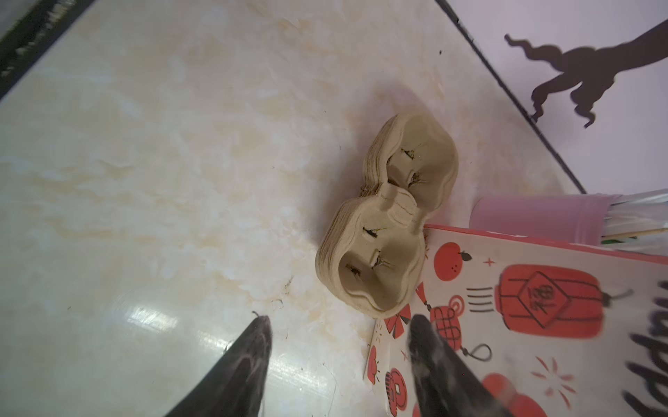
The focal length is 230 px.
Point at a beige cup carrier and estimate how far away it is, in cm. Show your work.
Pixel: (386, 223)
Opposite edges: (350, 305), (433, 118)
Apparent span = sqrt((433 - 350)^2 + (305 - 118)^2) = 205 px
Actual span ≈ 21.1 cm
Depth = focal length * actual span / apparent span = 230 * 21.1 / 205 = 23.7 cm
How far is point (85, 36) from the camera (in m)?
0.21
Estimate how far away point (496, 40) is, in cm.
41.1
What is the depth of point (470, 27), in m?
0.41
